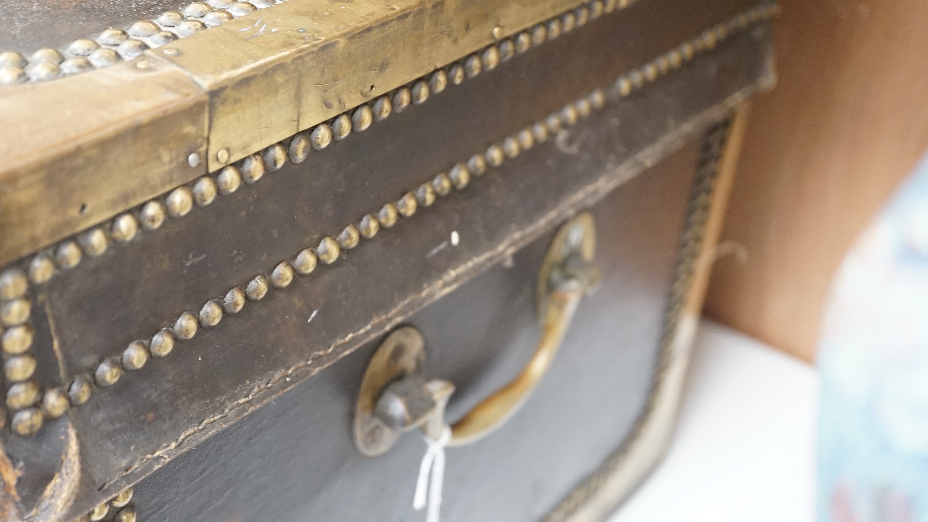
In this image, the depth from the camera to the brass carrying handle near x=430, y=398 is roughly 58.2 cm.
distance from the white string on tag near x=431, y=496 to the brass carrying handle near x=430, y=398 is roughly 7.7 cm
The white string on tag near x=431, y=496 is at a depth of 64.7 cm.
